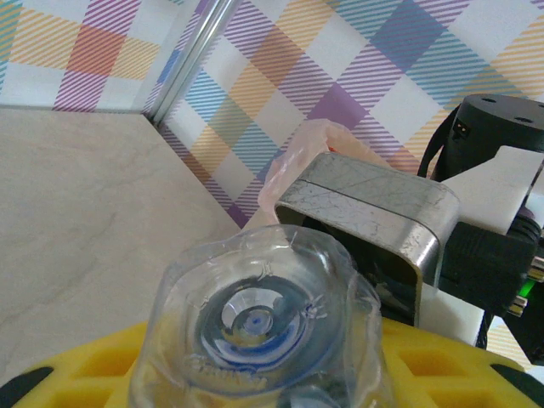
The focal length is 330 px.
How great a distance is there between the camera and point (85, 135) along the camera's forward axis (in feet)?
2.00

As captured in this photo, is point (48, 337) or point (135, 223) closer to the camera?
point (48, 337)

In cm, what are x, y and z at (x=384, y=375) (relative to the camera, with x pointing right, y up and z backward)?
(2.2, -3.1, -6.1)

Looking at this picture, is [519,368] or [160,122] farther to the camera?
[160,122]

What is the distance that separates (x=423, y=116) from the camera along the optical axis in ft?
1.91

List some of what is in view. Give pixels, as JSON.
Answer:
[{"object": "clear plastic bottle", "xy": [256, 326]}]

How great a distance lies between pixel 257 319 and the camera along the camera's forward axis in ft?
0.20

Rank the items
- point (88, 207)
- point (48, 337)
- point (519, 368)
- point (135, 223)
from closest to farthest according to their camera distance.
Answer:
point (519, 368) < point (48, 337) < point (88, 207) < point (135, 223)

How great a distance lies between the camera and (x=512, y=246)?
7.2 centimetres

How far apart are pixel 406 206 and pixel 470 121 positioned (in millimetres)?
93

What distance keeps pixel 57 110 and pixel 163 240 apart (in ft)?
1.06

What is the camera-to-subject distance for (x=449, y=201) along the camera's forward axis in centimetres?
7.4

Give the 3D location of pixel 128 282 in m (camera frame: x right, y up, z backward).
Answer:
(-0.192, -0.108, -0.462)

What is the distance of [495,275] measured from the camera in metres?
0.07

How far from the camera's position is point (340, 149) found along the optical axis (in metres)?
0.55

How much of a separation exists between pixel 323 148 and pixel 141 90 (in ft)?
1.70

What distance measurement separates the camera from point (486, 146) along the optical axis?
5.34 inches

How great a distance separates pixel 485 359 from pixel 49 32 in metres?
0.65
